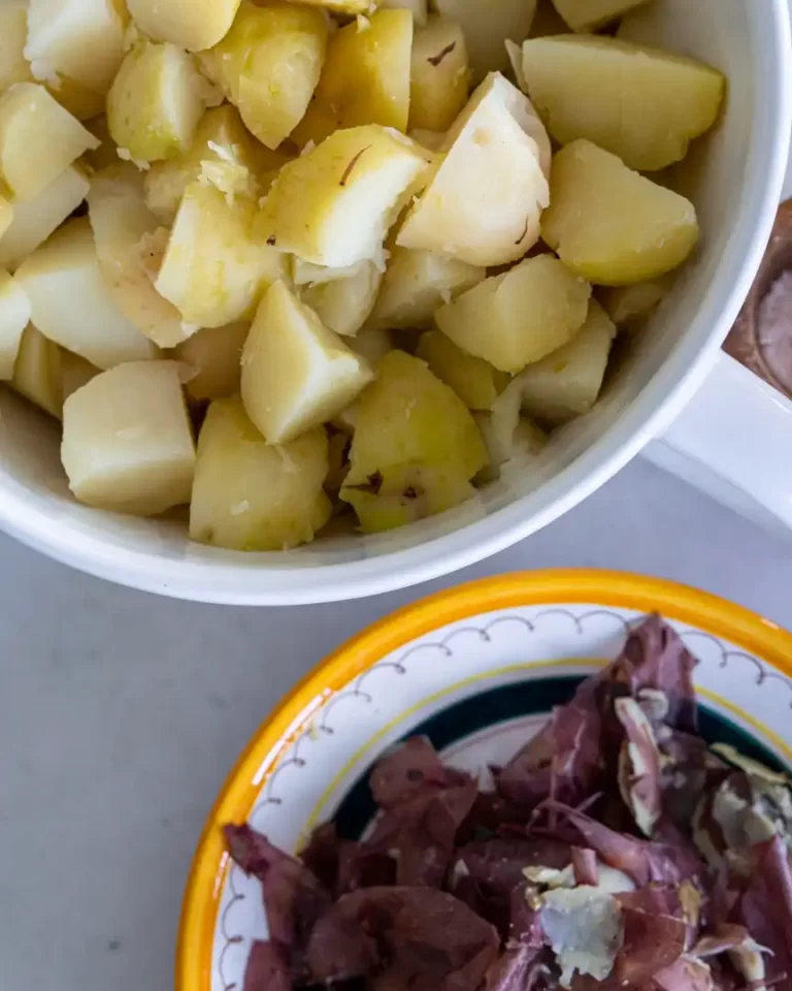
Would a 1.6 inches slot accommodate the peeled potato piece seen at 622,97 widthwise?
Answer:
Yes
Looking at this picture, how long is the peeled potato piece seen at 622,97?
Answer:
1.6 inches
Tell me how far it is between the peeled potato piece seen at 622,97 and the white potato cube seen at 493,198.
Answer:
1.5 inches
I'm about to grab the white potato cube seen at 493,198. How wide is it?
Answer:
1.2 inches
